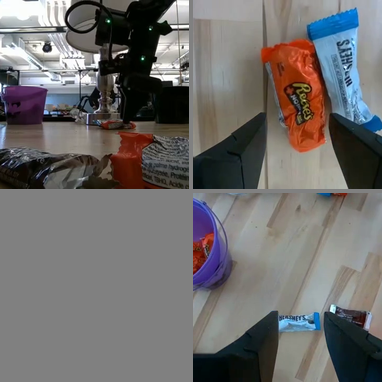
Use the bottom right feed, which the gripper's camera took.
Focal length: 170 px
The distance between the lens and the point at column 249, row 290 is 34.1 centimetres.
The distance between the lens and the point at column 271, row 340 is 7.9 centimetres.
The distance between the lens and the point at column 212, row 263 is 24.7 centimetres.
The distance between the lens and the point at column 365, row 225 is 35.9 centimetres.
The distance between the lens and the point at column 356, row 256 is 34.7 centimetres.
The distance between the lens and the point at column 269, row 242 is 35.9 centimetres.
